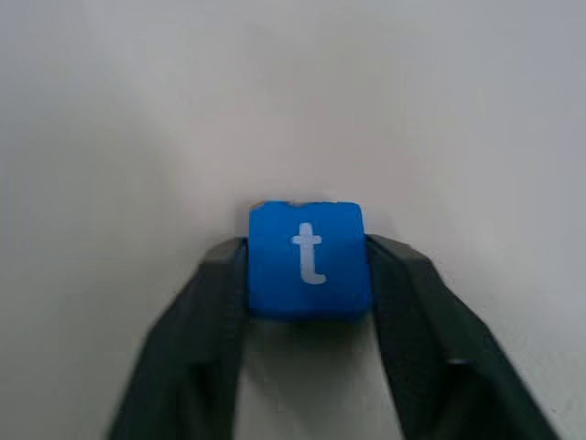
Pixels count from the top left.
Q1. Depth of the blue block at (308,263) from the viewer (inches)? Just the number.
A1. 3.6

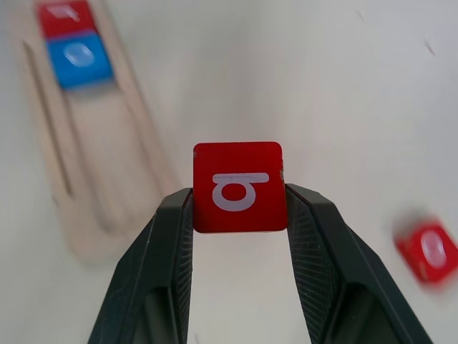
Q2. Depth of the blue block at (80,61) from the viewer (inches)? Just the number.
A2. 6.8

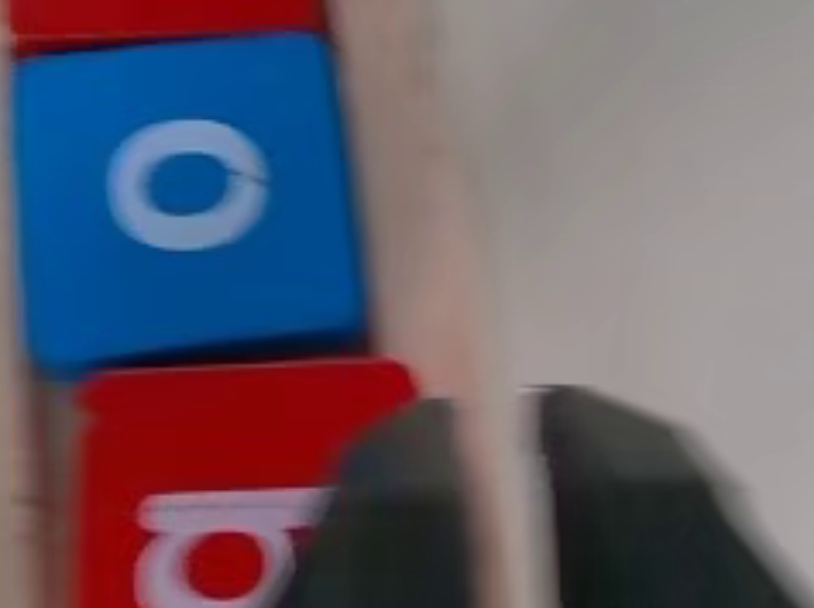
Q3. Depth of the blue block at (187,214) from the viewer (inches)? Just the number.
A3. 4.9

